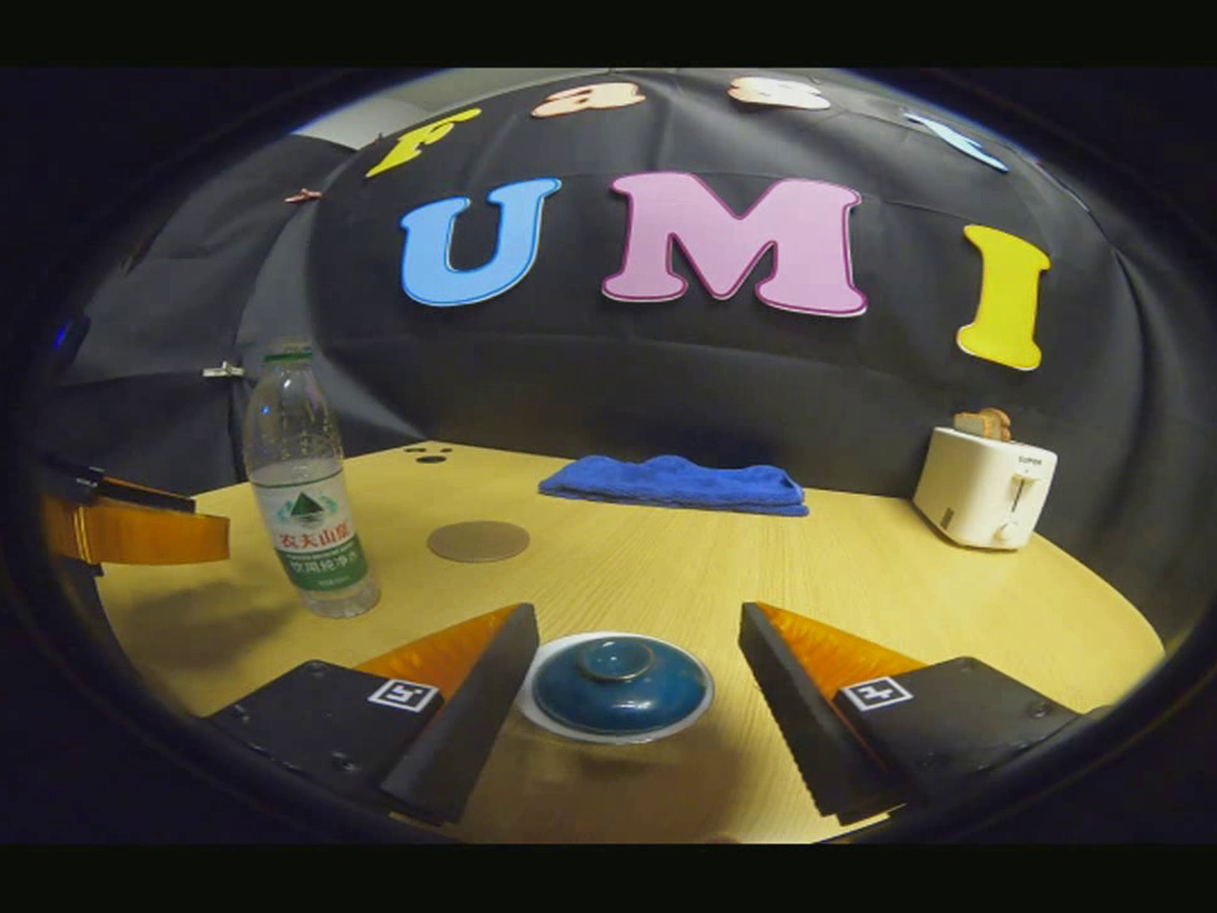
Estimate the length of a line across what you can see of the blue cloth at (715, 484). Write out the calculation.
Physical size ≈ 35.2 cm
Edges: (558, 472), (803, 491)
Size in the image = √((803 − 558)² + (491 − 472)²) = 246 px
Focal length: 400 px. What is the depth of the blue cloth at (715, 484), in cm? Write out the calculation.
Distance from the camera = focal length × physical size / size in the image = 400 × 35.2 / 246 = 57.2 cm
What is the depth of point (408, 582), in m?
0.297
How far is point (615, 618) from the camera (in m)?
0.281
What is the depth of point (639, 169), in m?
0.481
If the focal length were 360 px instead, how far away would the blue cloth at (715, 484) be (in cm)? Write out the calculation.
Distance from the camera = focal length × physical size / size in the image = 360 × 35.2 / 246 = 51.5 cm
